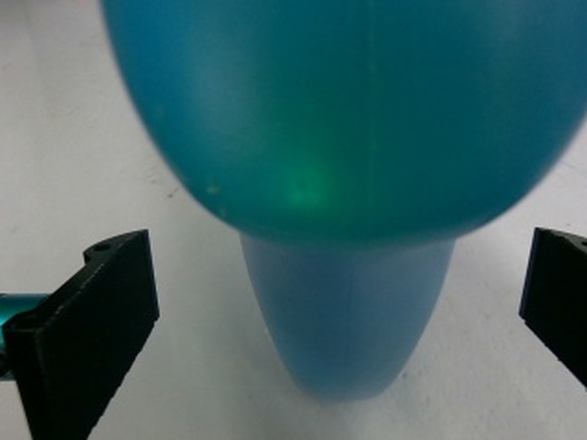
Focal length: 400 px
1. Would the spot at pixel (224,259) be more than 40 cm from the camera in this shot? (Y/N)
N.
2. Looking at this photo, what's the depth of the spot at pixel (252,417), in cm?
About 15.5 cm.
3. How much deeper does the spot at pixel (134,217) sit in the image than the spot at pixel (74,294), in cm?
About 13.9 cm.
